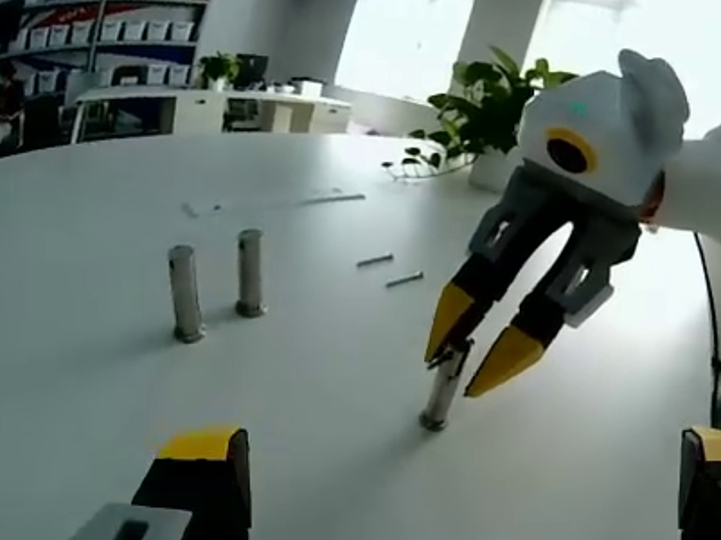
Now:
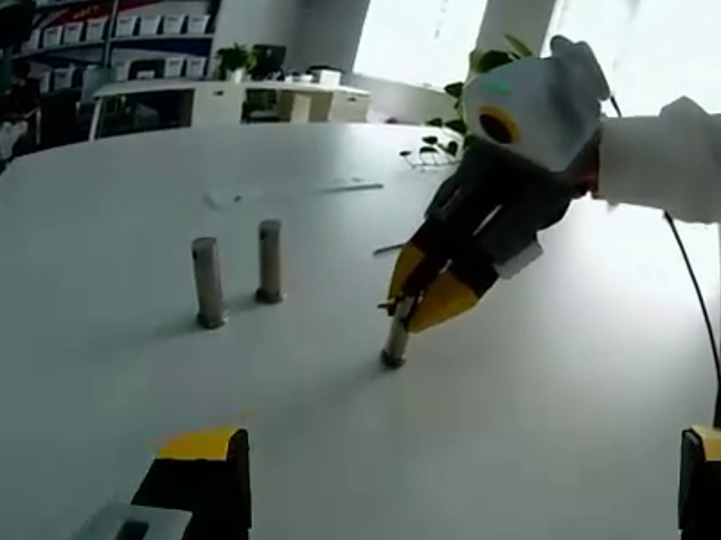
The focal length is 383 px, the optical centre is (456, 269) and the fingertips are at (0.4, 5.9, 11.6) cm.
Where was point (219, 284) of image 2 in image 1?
[196, 295]
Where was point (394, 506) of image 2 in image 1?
[391, 530]
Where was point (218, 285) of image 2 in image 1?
[195, 297]
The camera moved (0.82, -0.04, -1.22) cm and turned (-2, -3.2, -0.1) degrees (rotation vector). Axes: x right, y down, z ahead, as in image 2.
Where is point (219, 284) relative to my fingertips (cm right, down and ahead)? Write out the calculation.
Same point in image 1: (196, 295)
Lens distortion: too large to triangulate
Depth ≈ 23.8 cm
Right of the camera ≈ -17.2 cm
Down from the camera ≈ 1.0 cm
Offset = (right, down, depth) - fingertips = (-17.2, 1.0, 23.8) - (0.4, 5.9, 11.6) = (-17.6, -4.9, 12.2) cm
Between the fingers? no
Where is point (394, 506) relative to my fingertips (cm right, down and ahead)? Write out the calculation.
Same point in image 1: (391, 530)
Lens distortion: too large to triangulate
Depth ≈ 16.9 cm
Right of the camera ≈ -3.2 cm
Down from the camera ≈ 12.2 cm
Offset = (right, down, depth) - fingertips = (-3.2, 12.2, 16.9) - (0.4, 5.9, 11.6) = (-3.6, 6.3, 5.3) cm
Between the fingers? no
